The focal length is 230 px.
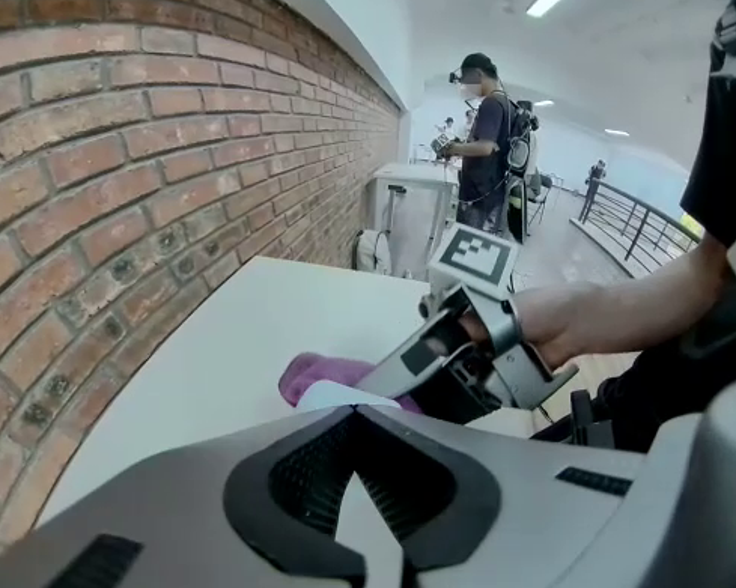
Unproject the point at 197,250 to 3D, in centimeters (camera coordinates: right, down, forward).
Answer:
(-33.6, -8.9, 38.1)

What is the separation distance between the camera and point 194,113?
0.944 ft

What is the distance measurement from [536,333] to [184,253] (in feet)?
1.720

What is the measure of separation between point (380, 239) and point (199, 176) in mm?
1348

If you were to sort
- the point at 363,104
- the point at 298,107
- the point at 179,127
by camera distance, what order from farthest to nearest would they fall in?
1. the point at 363,104
2. the point at 298,107
3. the point at 179,127

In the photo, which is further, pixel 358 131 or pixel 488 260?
pixel 358 131

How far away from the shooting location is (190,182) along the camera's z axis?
32.9 cm

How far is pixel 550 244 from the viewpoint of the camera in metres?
2.853

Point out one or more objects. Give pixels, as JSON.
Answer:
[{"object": "person", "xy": [486, 127]}, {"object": "fan", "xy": [325, 397]}]

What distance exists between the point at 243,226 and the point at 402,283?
1.341 ft

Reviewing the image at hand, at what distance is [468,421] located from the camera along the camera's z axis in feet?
0.627

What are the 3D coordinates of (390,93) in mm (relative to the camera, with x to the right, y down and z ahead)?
(246, -1909, 1777)

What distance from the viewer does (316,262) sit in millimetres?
1006

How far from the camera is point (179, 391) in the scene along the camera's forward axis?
10.43 inches

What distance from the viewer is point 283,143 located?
0.587m

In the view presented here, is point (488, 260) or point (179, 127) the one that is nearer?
point (488, 260)

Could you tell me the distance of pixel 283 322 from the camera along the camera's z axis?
0.394 metres

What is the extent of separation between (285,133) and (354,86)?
847mm
